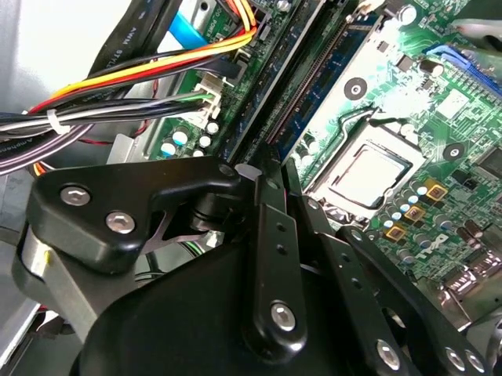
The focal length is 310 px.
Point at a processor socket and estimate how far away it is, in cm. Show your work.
Position in the image: (377, 160)
Edge pixels: (342, 208), (396, 135)
Size in pixels = √((396 - 342)² + (208 - 135)²) = 91 px
Physical size ≈ 5.4 cm
Distance from the camera = focal length · physical size / size in pixels = 310 · 5.4 / 91 = 18.4 cm
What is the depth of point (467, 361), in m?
0.083
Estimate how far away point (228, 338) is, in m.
0.064
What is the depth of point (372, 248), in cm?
11.9
